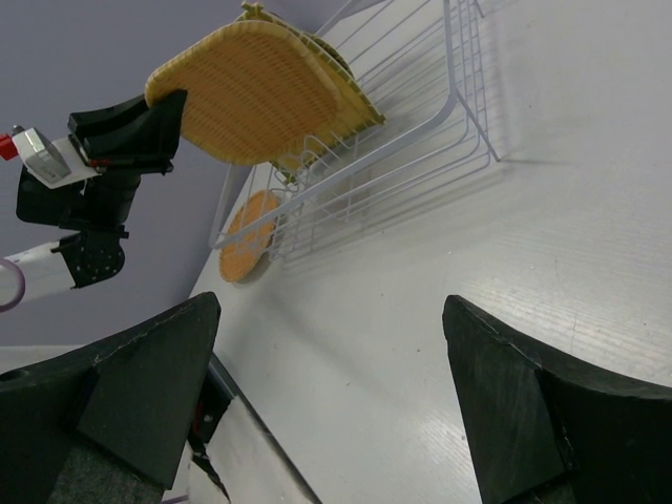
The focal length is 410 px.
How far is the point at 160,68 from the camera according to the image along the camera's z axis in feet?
1.398

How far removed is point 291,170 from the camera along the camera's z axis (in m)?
0.639

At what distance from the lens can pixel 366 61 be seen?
694 millimetres

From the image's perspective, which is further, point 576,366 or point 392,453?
point 392,453

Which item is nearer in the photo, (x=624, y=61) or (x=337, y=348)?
(x=624, y=61)

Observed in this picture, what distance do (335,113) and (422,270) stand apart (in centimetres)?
23.7

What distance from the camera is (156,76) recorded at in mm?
427

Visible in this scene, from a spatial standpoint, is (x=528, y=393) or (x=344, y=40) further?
(x=344, y=40)

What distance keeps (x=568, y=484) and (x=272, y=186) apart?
2.433 ft

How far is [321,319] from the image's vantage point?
517mm

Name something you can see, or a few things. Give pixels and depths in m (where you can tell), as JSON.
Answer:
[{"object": "round plate", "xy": [249, 236]}, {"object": "rack", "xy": [441, 116], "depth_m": 0.327}, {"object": "held plate", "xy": [256, 89], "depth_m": 0.474}]

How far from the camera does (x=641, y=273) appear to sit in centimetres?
27.8

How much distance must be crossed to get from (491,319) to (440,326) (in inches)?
10.97

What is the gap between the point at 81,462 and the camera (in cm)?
7.3

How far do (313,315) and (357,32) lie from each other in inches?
21.39

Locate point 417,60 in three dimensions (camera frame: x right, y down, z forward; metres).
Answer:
(0.103, -0.269, 0.580)

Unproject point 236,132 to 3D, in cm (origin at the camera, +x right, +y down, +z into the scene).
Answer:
(-13.6, -14.9, 52.1)

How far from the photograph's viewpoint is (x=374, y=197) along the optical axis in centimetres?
52.8
